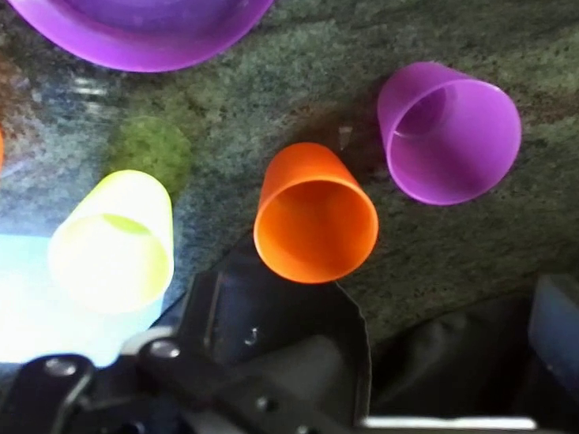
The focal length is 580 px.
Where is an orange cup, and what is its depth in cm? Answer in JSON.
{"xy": [316, 217], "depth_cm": 41.0}
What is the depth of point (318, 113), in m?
0.407
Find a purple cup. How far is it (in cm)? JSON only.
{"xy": [449, 122], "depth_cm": 39.9}
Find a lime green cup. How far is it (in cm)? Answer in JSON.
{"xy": [113, 241], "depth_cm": 44.0}
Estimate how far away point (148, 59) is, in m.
0.368
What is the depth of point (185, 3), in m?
0.364
